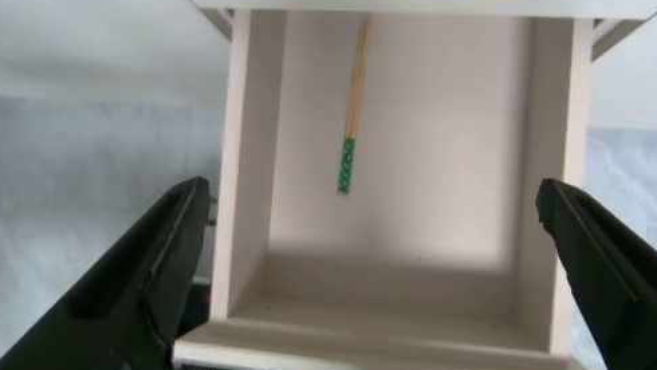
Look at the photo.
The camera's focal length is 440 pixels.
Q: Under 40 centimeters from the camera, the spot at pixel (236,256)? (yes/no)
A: no
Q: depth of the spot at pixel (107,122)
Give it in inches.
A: It's 40.9 inches away.
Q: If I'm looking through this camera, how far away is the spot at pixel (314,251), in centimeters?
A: Roughly 60.9 centimeters.
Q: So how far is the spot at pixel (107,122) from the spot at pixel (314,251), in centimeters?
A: roughly 69.7 centimeters
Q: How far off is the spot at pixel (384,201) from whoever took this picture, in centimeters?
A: Estimated at 59.9 centimeters.
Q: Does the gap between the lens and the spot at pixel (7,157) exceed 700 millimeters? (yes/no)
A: yes
